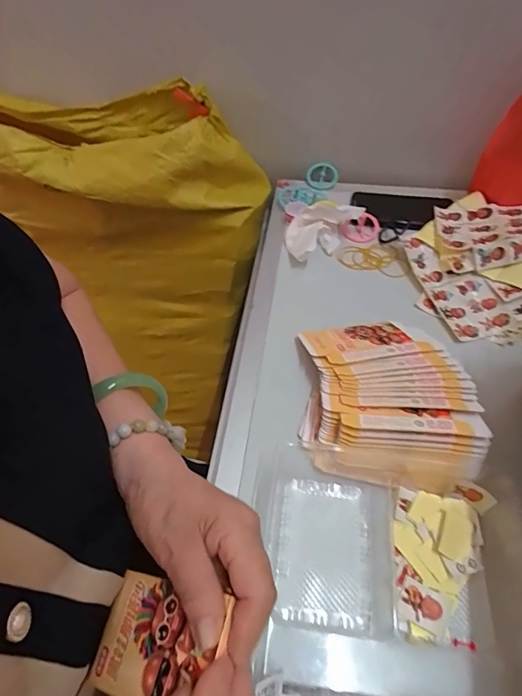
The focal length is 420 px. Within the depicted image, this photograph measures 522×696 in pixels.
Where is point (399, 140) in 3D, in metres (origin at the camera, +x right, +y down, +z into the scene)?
(0.189, -0.281, 0.600)

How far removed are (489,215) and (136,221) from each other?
52.1 centimetres

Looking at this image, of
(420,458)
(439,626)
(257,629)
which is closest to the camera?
(257,629)

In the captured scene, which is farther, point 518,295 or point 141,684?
point 518,295

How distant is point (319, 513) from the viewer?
1.251ft

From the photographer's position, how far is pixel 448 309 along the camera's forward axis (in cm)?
54.2

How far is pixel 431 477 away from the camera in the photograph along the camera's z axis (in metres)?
0.39

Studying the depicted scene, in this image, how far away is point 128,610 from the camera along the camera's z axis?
257mm

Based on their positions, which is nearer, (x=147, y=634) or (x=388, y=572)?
(x=147, y=634)

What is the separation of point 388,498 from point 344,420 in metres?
0.08

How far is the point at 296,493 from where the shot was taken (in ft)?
1.27

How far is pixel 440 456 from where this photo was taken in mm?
382

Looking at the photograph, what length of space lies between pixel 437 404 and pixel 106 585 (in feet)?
1.04

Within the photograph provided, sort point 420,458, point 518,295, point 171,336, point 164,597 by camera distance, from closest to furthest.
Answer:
point 164,597 → point 420,458 → point 518,295 → point 171,336

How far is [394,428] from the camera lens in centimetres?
37.8

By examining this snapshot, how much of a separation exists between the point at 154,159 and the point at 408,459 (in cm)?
49.5

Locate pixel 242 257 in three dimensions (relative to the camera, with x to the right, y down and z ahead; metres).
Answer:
(-0.031, -0.147, 0.705)

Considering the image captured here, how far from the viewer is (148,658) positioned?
0.761 ft

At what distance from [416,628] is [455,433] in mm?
164

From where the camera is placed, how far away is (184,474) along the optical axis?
0.27 meters

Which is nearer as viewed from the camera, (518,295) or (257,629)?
(257,629)

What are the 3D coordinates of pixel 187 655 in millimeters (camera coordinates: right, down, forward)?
(-41, 173, 224)

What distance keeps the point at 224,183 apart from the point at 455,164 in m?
0.35
